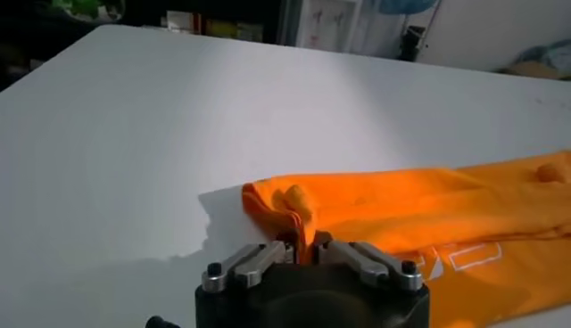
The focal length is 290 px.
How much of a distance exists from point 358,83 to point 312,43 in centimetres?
116.1

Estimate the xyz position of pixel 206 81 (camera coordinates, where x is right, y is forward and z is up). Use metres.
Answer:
(-0.114, 0.408, 0.119)

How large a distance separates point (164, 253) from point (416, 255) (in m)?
0.20

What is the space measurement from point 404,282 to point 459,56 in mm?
2389

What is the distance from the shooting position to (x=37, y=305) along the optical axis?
163mm

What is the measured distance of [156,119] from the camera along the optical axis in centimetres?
31.9

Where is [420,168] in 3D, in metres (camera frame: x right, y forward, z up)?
(0.145, 0.320, -0.001)

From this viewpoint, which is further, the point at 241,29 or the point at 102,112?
the point at 241,29

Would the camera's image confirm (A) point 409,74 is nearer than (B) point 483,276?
No

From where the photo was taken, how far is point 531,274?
231mm

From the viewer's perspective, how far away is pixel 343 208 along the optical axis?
0.878 ft

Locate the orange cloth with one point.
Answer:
[299,207]

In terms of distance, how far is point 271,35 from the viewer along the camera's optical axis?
1.72 meters

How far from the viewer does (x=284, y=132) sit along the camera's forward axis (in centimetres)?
33.7

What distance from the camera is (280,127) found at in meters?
0.34

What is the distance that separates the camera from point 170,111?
33.6 cm

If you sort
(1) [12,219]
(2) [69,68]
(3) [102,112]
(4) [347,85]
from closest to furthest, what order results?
(1) [12,219] → (3) [102,112] → (2) [69,68] → (4) [347,85]

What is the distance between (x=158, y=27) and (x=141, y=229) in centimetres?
163.1
